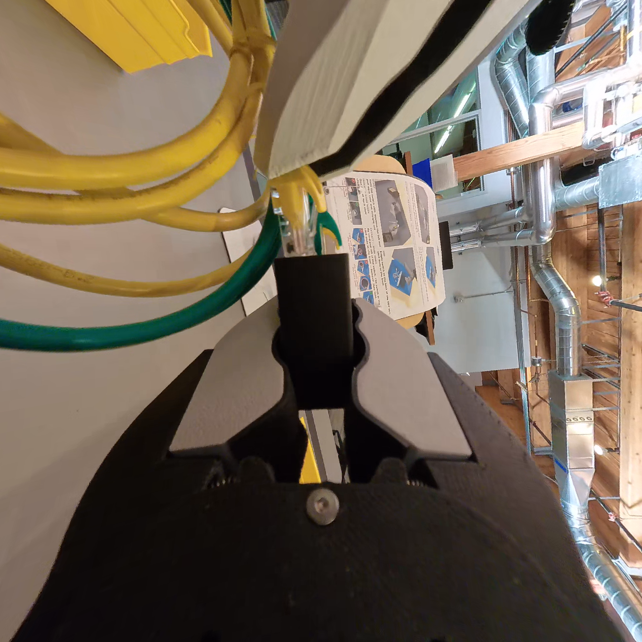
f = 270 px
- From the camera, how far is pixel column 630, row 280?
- Roughly 2.480 metres.
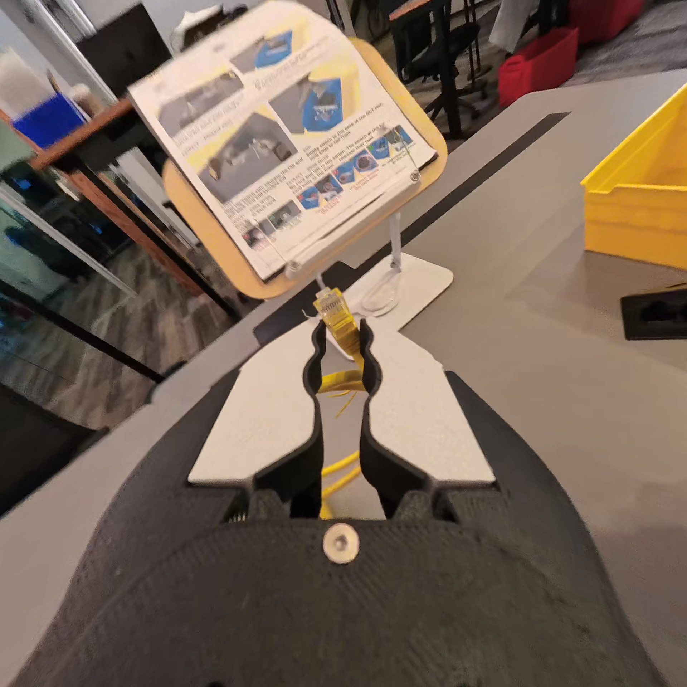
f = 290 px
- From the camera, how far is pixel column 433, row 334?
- Roughly 0.426 metres.
